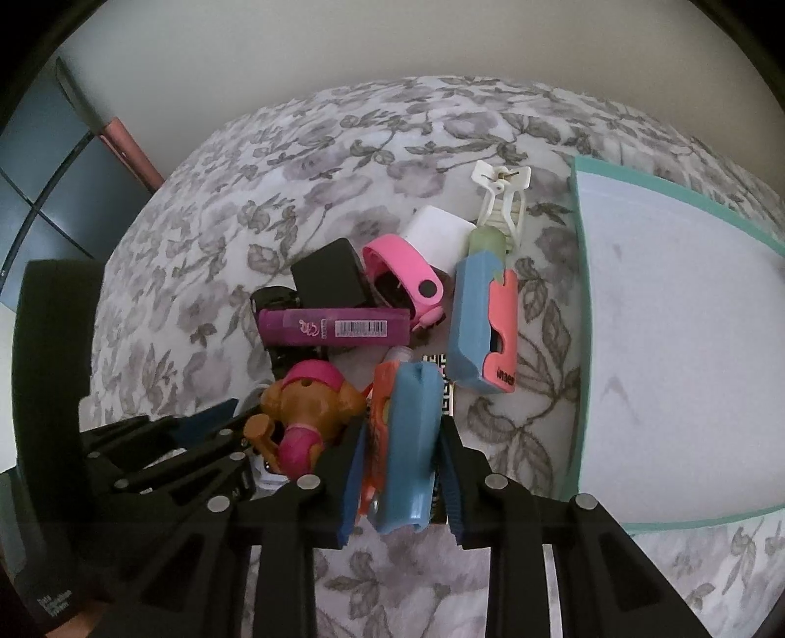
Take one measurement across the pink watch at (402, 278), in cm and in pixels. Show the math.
Real size ≈ 5.4 cm
Opposite edges: (370, 241), (439, 322)
Apparent size = √((439 − 370)² + (322 − 241)²) = 106 px
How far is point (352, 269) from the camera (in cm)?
17.1
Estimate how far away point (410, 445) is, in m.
0.10
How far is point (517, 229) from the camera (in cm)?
17.6
